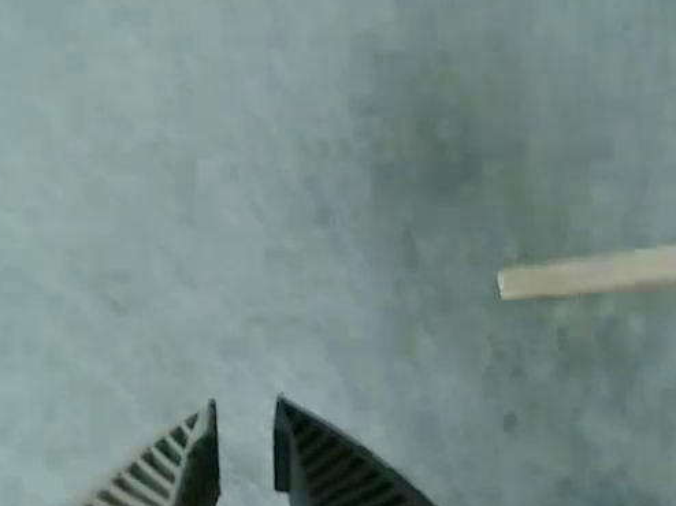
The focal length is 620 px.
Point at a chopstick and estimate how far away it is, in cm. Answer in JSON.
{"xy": [613, 270], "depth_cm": 30.4}
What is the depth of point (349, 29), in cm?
36.8
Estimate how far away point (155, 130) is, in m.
0.378
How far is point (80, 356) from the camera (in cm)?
35.6
